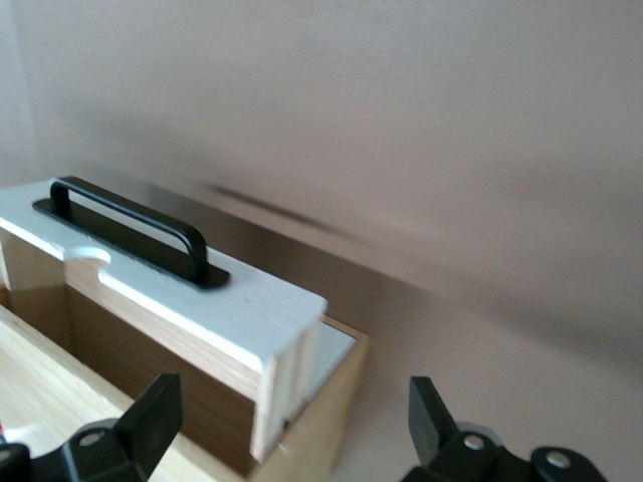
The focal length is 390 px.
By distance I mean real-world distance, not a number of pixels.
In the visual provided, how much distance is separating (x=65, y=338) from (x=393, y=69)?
44.2 cm

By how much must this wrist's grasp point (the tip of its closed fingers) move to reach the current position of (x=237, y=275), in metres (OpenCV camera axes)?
(-0.053, -0.035, 0.125)

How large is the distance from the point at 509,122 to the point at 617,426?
0.27 metres

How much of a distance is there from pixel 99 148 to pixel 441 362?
505mm

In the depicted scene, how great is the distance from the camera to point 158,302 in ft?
0.82

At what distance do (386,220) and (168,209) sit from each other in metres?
0.29

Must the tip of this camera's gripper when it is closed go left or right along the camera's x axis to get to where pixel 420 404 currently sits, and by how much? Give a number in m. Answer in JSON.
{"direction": "right", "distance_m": 0.043}

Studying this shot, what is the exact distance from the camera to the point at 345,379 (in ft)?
1.24

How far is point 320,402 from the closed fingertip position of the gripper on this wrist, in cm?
18.4

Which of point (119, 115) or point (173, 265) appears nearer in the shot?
point (173, 265)

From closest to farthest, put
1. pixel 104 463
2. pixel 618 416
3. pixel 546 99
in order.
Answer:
pixel 104 463 < pixel 546 99 < pixel 618 416

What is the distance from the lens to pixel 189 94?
1.374 ft

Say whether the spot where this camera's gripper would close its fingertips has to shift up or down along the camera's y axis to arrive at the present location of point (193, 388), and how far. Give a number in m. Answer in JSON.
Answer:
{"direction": "down", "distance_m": 0.070}

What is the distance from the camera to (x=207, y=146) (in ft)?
1.41

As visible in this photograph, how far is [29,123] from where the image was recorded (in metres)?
0.58

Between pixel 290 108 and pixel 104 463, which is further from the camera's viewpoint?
pixel 290 108

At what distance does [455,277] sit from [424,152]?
0.12m

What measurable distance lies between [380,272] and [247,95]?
218 millimetres

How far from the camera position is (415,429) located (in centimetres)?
13.8

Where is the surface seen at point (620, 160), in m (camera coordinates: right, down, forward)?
(0.202, -0.056, 0.263)

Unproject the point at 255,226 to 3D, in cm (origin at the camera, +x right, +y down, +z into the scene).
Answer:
(-7.7, -1.8, 43.7)

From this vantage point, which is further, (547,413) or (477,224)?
(547,413)

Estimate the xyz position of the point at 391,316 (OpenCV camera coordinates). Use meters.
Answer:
(0.068, 0.075, 0.393)

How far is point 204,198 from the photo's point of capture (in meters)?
0.46

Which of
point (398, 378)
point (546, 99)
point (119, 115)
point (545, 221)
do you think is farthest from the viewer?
point (119, 115)

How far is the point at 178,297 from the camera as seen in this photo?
257 millimetres

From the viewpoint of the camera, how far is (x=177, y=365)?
0.35m
